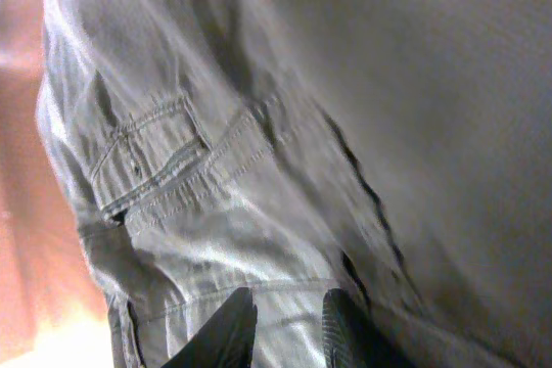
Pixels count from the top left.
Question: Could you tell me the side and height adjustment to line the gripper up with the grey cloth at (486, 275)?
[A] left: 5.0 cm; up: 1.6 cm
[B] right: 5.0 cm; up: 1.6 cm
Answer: B

